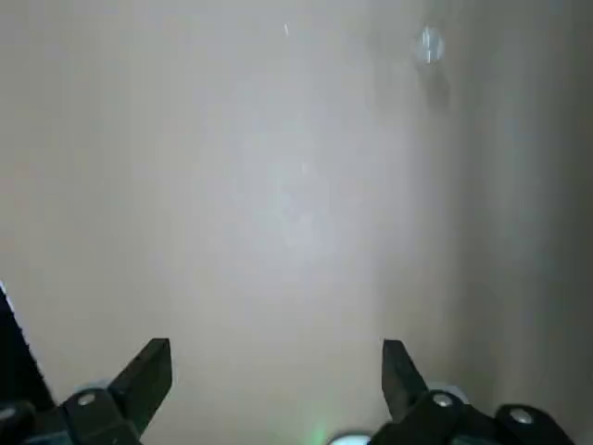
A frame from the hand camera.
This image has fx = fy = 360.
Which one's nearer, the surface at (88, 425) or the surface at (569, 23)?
The closer one is the surface at (88, 425).
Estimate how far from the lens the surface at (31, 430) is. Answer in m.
Close to 0.092 m.
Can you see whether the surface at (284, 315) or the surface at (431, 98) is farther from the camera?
the surface at (284, 315)
